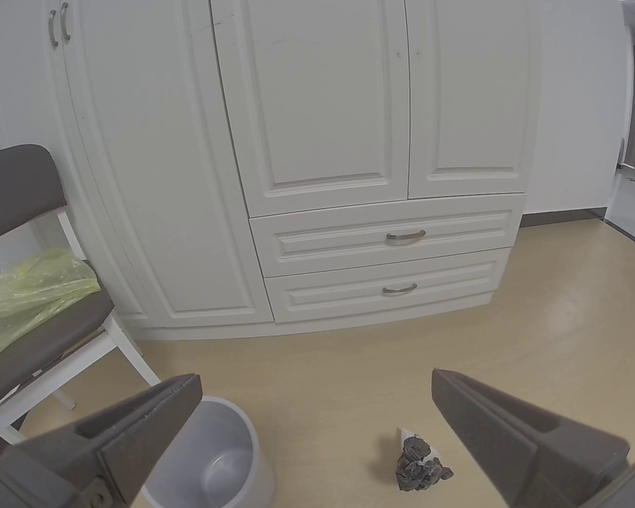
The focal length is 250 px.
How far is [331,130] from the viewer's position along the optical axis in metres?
0.509

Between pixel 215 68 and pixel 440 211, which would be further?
pixel 440 211

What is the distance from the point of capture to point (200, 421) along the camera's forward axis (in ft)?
1.401

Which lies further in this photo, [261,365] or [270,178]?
[261,365]

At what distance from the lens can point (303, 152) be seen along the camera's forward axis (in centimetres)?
52.9

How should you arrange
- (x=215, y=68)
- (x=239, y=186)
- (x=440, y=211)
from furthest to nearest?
(x=440, y=211), (x=239, y=186), (x=215, y=68)

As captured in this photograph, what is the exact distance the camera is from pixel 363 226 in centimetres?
63.3

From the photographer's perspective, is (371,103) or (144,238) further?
(144,238)

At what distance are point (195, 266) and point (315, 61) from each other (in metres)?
0.592

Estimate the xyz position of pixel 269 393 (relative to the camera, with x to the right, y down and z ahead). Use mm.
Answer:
(-136, 400, 659)

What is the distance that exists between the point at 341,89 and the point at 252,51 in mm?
199

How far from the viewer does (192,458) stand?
0.428 metres

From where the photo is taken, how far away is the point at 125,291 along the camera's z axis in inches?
27.35

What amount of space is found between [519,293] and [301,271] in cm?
90.6

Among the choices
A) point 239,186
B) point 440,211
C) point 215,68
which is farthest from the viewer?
point 440,211

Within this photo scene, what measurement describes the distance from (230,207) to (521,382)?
3.097 feet

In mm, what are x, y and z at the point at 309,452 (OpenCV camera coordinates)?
(-15, 478, 511)

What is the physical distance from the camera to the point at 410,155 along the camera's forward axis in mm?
548

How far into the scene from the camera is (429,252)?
0.690 metres

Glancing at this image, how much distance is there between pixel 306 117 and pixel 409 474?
726 mm

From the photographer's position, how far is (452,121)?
507 mm

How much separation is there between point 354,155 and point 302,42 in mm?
264

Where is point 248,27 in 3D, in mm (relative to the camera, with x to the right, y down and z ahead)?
(-135, -448, 381)
